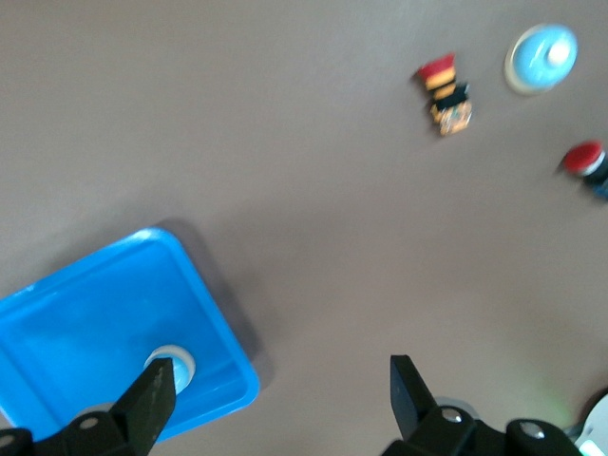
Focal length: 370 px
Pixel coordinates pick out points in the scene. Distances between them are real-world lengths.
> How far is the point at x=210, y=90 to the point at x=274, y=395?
406 mm
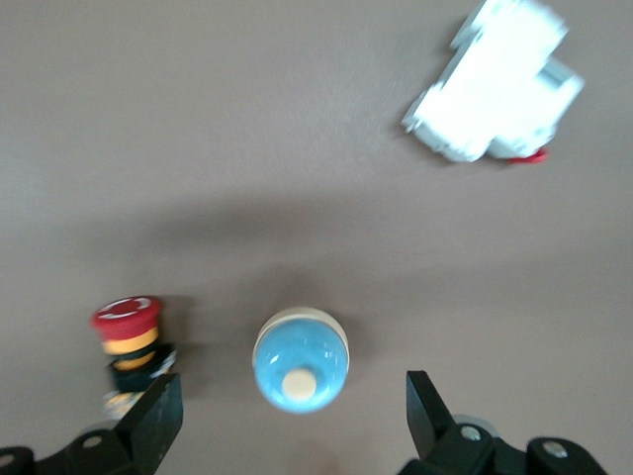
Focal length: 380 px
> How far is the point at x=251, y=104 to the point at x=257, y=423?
216 mm
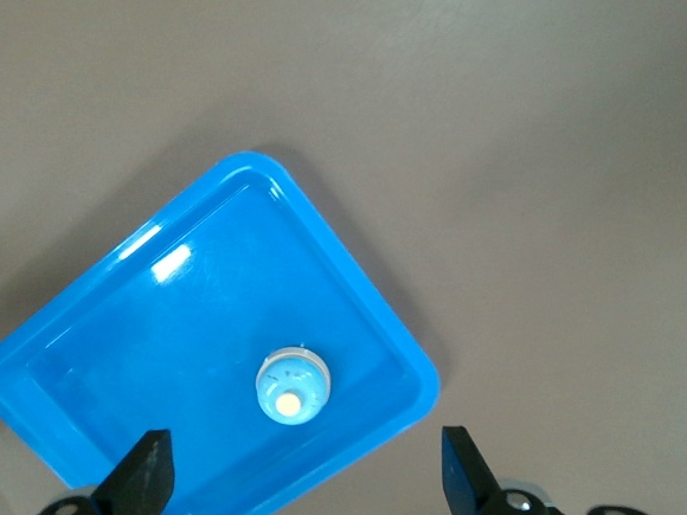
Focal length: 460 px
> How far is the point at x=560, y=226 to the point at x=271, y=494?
340 mm
